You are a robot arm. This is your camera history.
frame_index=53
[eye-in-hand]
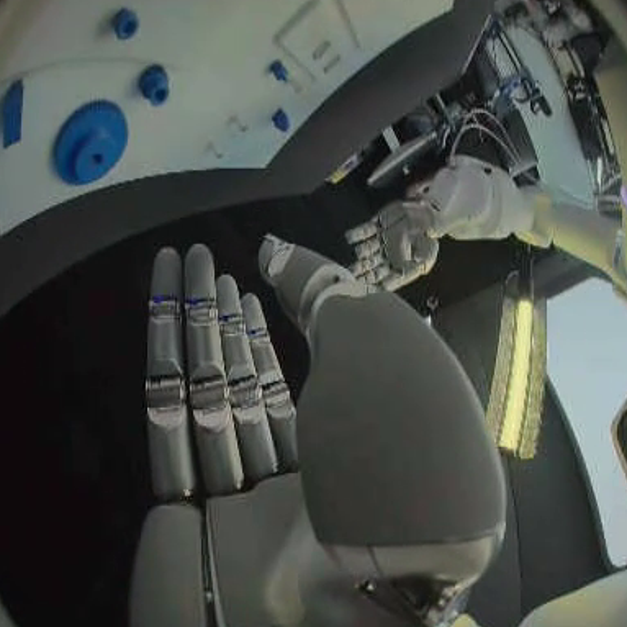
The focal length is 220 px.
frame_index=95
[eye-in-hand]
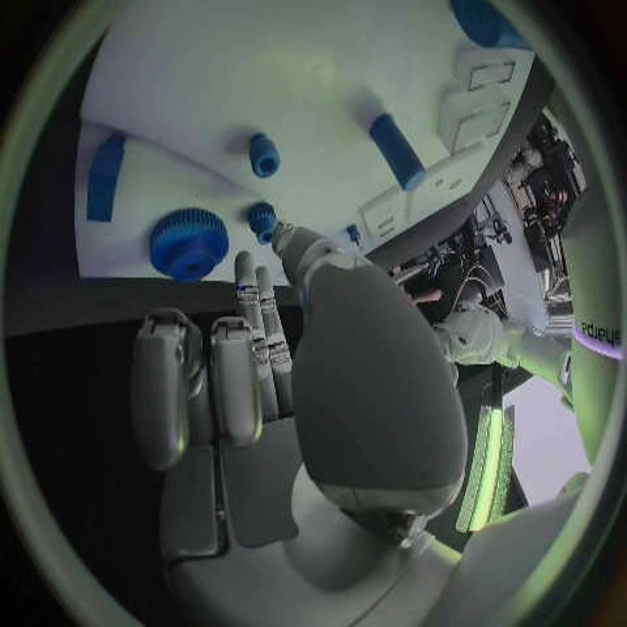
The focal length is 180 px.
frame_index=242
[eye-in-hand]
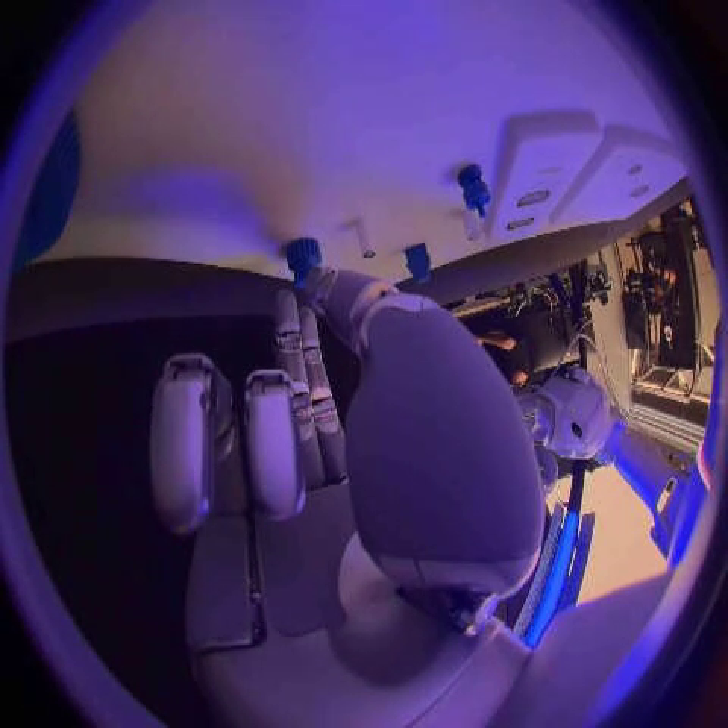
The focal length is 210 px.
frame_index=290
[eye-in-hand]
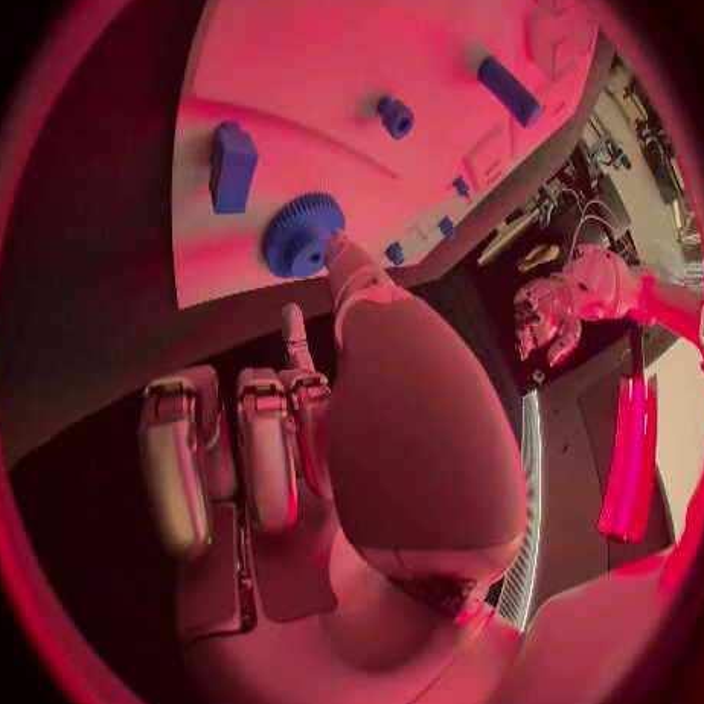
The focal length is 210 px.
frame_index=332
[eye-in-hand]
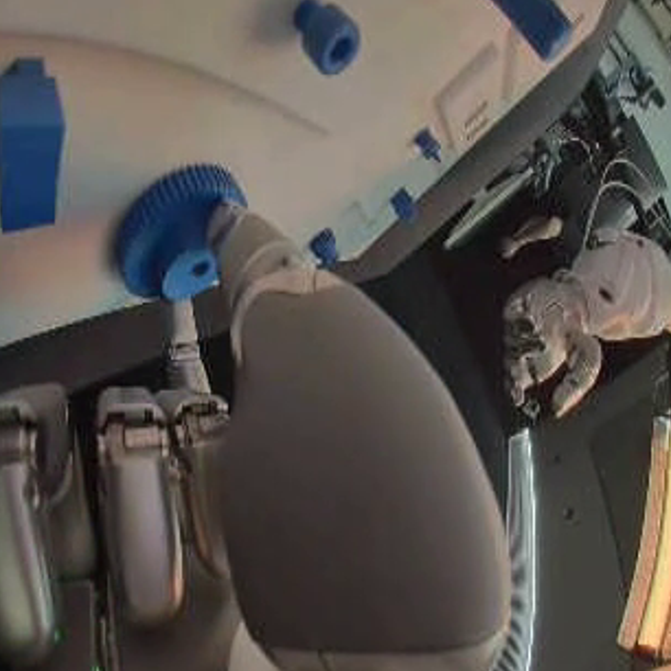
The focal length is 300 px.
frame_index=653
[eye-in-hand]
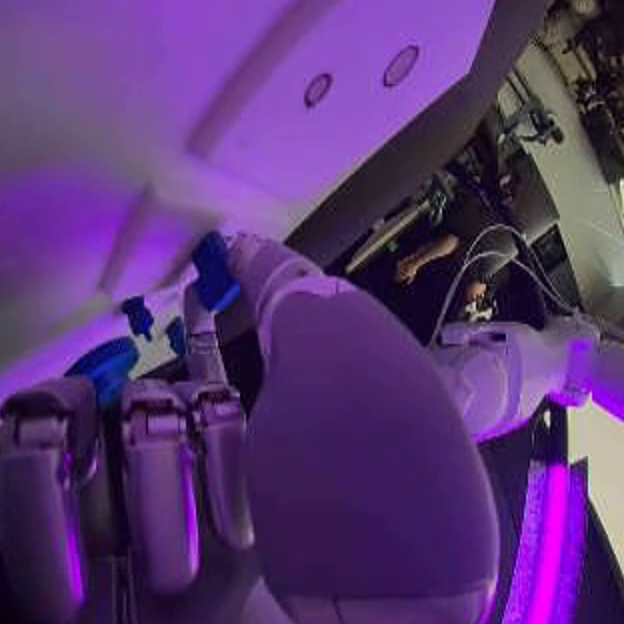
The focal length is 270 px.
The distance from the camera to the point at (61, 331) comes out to 8.9 centimetres.
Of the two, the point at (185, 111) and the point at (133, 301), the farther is the point at (133, 301).
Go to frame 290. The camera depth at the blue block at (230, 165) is 4.9 centimetres.
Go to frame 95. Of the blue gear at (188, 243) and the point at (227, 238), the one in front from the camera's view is the blue gear at (188, 243).
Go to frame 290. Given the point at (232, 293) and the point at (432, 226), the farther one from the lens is the point at (432, 226).
